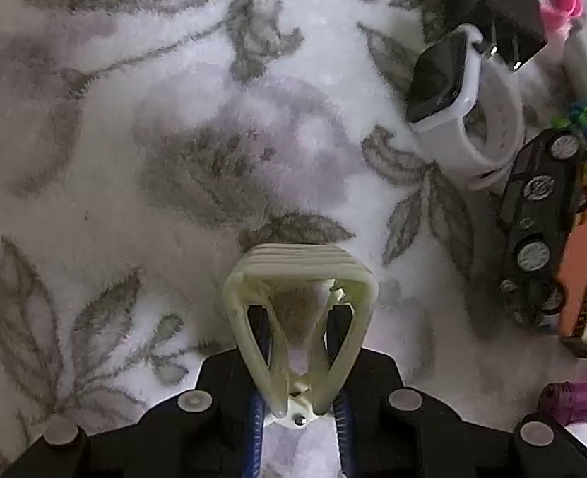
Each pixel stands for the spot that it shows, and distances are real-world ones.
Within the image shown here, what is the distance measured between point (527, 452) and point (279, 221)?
9.9 cm

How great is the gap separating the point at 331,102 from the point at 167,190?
66mm

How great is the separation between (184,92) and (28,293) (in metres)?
0.08

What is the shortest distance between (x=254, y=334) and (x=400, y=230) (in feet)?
0.24

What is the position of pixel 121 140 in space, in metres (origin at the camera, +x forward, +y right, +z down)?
(0.128, -0.055, -0.031)

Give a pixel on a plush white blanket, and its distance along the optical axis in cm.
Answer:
(26, 90), 12.0 cm

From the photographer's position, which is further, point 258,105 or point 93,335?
point 258,105

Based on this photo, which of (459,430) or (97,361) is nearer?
(459,430)

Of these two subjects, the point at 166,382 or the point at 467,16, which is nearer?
the point at 166,382

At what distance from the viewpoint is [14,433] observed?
107mm

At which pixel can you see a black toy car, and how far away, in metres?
(538, 228), 0.121 metres

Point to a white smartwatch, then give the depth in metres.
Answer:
(457, 104), 0.132 metres

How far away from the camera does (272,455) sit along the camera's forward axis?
128 mm

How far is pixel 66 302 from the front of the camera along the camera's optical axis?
118 millimetres

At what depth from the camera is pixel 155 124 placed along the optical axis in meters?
0.13

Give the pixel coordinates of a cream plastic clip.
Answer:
[299,323]

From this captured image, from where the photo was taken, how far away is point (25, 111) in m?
0.12

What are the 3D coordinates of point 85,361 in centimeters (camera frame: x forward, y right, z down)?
(11.7, -6.3, 3.8)

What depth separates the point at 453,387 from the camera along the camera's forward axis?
0.15 m

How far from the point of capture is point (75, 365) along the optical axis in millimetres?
116

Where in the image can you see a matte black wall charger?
(496, 12)

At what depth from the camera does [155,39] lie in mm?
135
